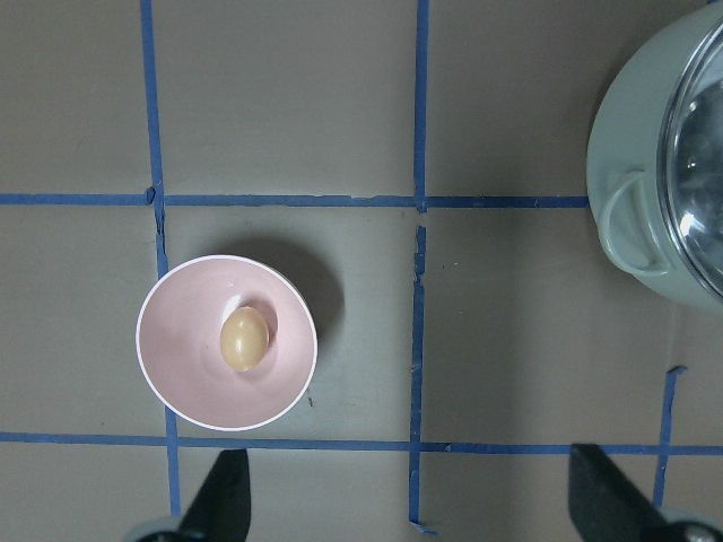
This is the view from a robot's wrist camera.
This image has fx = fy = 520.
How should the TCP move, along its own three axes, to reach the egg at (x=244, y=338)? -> It's 4.7 in left, 1.3 in down and 11.6 in forward.
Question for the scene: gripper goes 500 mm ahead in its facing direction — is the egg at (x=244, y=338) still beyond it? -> No.
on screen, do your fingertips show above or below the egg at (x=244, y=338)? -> In the image, the fingertips are below the egg at (x=244, y=338).
